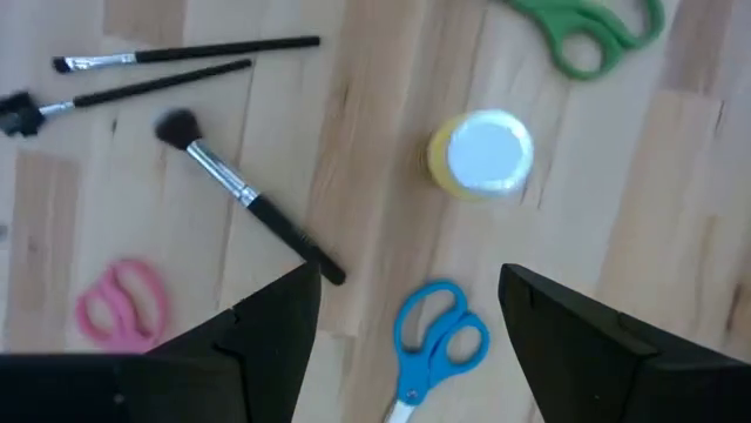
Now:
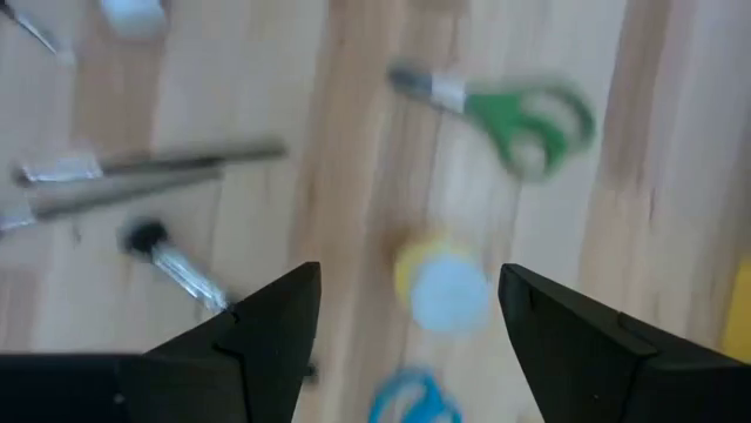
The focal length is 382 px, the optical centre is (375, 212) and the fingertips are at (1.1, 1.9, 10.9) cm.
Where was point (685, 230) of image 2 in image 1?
out of view
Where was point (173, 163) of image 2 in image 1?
[205, 52]
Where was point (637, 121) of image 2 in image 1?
[714, 18]
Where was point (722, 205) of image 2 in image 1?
out of view
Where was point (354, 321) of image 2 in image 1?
[384, 224]
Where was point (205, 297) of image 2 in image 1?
[237, 189]
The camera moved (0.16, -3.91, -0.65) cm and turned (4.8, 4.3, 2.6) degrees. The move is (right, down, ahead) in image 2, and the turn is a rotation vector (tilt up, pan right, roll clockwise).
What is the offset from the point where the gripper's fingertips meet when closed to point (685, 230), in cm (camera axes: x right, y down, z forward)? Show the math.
In image 1: out of view, so can't triangulate
Estimated depth ≈ 23.3 cm
Right of the camera ≈ 19.2 cm
Down from the camera ≈ 1.1 cm
Offset = (right, down, depth) − fingertips = (19.2, 1.1, 23.3) − (1.1, 1.9, 10.9) = (18.1, -0.8, 12.4) cm
If I closed now, would that point be between the fingertips? no
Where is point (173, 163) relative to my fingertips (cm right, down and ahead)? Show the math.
In image 1: (205, 52)
Lens distortion: small
Without the rotation = (205, 52) rotated by (-4.8, -4.3, -2.6) degrees = (169, 92)
Shift in y = 92 − 163 = -71 px
Pixels from centre = 92 − 212 = -120 px
Depth = (focal length × move down − pixels from centre × move ahead) ÷ shift = (382 × (-3.91) − (-120) × (-0.65)) ÷ (-71) = (-1493.62 − 78) ÷ (-71) = -1571.62 ÷ (-71) = 22.1 cm
Right of the camera = (x − centre x) × depth ÷ focal length = (173 − 375) × 22.1 ÷ 382 = -11.7 cm
Down from the camera = (y − centre y) × depth ÷ focal length = (163 − 212) × 22.1 ÷ 382 = -2.8 cm
Offset = (right, down, depth) − fingertips = (-11.7, -2.8, 22.1) − (1.1, 1.9, 10.9) = (-12.8, -4.7, 11.2) cm
If I closed now, would that point be between the fingertips? no
